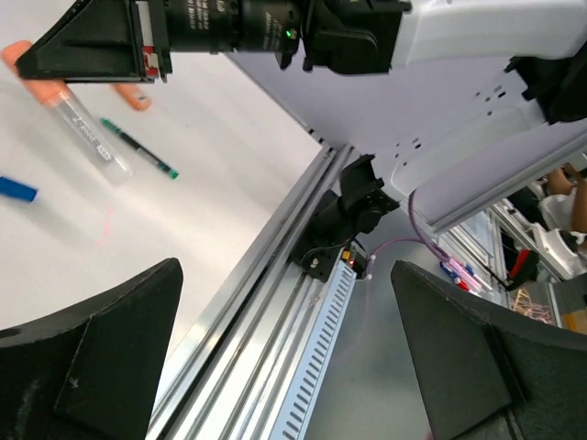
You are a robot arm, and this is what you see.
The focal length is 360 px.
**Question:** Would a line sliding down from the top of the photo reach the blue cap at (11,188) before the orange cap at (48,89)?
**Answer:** no

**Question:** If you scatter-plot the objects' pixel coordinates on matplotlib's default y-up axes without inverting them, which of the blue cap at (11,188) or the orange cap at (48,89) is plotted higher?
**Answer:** the blue cap

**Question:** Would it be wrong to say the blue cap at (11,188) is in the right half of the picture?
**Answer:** yes

